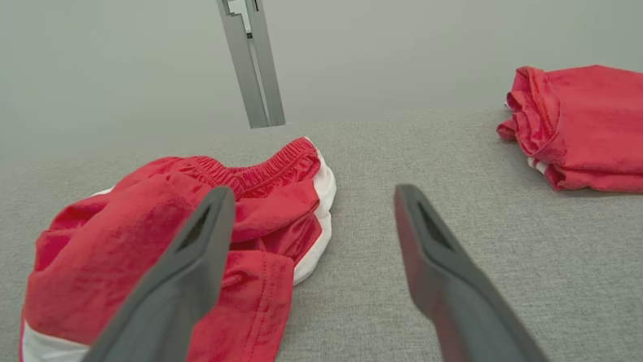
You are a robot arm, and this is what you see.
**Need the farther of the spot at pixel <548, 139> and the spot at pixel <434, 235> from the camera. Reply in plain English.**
The spot at pixel <548, 139> is further.

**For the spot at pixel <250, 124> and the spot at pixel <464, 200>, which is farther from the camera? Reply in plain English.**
My answer is the spot at pixel <250, 124>.

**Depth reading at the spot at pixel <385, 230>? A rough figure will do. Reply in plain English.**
Looks like 0.30 m.

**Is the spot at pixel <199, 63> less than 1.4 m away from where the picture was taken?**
Yep.

